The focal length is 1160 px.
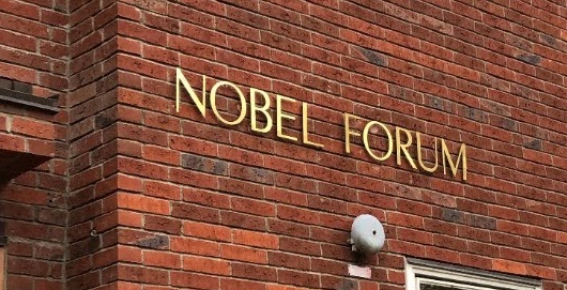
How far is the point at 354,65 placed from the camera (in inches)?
238

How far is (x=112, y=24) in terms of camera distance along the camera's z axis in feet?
16.9

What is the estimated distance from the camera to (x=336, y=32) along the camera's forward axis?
6012mm

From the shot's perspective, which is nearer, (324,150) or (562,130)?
(324,150)

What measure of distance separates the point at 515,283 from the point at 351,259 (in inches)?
47.9

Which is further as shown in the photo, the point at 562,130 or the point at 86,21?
the point at 562,130

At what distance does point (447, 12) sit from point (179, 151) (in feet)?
7.15

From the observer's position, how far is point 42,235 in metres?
5.05

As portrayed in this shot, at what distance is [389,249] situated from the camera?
5.84 m

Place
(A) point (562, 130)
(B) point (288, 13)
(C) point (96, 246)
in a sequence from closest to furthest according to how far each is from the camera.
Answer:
(C) point (96, 246), (B) point (288, 13), (A) point (562, 130)

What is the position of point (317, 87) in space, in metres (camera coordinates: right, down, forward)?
(0.17, -0.29, 5.81)

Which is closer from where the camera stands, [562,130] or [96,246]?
[96,246]

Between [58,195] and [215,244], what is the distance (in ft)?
2.37

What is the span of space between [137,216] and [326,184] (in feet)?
3.69

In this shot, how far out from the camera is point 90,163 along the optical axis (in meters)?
5.09

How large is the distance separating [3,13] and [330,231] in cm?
181

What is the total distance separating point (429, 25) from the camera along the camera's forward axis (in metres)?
6.50

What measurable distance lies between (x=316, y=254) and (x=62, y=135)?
51.1 inches

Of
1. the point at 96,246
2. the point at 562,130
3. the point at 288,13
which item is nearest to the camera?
the point at 96,246

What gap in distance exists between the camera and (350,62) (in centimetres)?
602

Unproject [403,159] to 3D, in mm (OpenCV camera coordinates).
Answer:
(631, 78, 6090)

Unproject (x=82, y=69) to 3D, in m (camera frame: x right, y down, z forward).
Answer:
(-0.90, -0.34, 5.28)

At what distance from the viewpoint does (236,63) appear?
551cm
